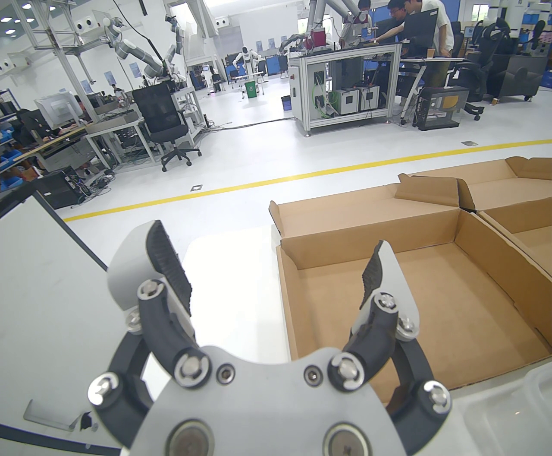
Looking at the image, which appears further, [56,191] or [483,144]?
[56,191]

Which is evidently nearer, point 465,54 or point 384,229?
point 384,229

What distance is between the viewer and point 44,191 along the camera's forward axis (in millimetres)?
2500

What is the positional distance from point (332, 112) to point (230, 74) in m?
4.70

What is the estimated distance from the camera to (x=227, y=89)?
5.95 metres

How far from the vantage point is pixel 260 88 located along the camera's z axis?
18.566 feet

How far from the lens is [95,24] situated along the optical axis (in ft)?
8.81

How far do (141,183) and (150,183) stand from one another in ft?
0.57

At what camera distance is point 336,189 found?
1794 mm

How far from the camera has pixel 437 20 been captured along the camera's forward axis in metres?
1.94

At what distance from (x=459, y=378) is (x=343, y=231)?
232mm

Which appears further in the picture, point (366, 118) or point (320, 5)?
point (366, 118)

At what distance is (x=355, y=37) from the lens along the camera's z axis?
7.954 feet

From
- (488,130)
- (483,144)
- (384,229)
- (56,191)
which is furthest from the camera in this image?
(56,191)

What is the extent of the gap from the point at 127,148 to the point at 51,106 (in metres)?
1.15

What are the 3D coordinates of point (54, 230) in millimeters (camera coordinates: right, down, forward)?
(-464, 0, 419)

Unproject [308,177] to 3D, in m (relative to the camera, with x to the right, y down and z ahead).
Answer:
(0.386, -0.520, 2.012)

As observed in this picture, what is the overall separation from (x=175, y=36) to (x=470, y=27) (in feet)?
14.22

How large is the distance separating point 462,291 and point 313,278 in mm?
218

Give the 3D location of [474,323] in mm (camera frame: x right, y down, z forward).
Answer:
(270, 122, 251)

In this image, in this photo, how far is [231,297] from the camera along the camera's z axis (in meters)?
0.37

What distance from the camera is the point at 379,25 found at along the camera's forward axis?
2570 millimetres

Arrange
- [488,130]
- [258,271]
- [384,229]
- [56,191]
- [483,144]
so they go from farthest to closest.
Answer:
[56,191] > [488,130] > [483,144] > [258,271] > [384,229]
